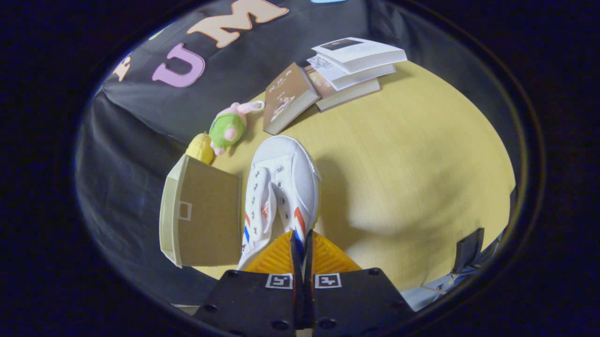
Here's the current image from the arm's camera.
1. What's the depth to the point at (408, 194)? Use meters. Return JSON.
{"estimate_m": 0.20}
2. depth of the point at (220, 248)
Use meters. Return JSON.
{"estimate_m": 0.27}
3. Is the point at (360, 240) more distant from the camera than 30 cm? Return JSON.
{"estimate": false}
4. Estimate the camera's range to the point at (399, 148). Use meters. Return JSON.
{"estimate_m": 0.23}
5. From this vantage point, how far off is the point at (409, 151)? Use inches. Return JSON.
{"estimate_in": 9}
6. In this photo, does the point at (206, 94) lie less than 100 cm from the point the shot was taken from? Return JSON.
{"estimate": true}
